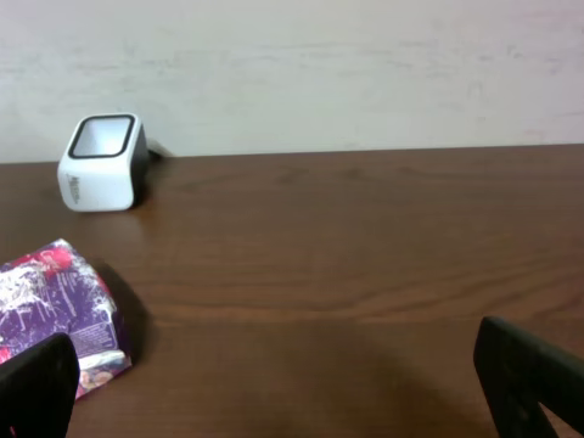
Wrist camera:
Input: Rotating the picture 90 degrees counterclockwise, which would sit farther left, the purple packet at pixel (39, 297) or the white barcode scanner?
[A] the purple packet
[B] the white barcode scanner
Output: [B] the white barcode scanner
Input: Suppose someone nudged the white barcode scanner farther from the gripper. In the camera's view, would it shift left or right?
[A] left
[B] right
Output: [A] left
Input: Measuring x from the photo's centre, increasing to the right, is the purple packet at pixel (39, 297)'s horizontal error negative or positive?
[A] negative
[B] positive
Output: [A] negative
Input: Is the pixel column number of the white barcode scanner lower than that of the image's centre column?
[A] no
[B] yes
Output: [B] yes
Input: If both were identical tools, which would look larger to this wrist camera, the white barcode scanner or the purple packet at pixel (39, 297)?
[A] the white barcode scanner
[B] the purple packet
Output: [B] the purple packet
